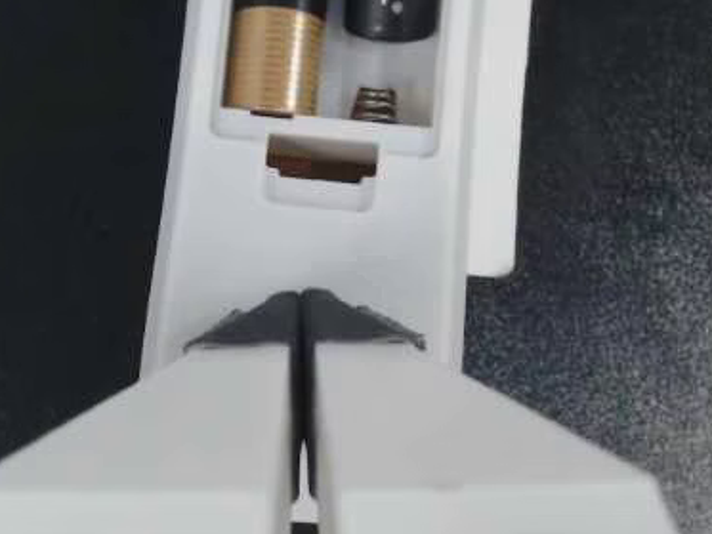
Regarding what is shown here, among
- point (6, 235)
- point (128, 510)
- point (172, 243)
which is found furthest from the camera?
point (6, 235)

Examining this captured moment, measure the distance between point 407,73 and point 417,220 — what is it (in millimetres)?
26

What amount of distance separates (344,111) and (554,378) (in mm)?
55

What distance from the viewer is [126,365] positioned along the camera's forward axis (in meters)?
0.192

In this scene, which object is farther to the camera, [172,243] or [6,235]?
[6,235]

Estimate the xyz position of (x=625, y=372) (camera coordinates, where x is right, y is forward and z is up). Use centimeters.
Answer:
(4.3, 19.5, -1.7)

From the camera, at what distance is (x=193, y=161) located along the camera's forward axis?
0.165 metres

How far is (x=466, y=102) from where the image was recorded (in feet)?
0.560

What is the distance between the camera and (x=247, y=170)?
165 millimetres

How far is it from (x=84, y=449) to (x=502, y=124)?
0.438 feet

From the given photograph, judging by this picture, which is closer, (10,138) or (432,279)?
(432,279)

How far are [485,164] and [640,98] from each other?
0.028 meters

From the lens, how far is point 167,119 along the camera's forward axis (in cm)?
19.5

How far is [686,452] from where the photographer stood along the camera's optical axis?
0.194m

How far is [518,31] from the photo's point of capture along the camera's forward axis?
0.650 feet

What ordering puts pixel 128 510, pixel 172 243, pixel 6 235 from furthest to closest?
pixel 6 235, pixel 172 243, pixel 128 510

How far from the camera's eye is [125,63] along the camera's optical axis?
19.6cm

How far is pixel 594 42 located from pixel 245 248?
0.241 feet

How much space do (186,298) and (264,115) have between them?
27 millimetres

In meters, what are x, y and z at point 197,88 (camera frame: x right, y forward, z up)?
(-0.022, 0.166, 0.024)

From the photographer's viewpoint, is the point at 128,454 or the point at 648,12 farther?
the point at 648,12

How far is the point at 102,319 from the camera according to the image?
19.2 cm

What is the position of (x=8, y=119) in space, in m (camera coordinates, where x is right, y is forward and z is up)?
(-0.056, 0.194, 0.024)
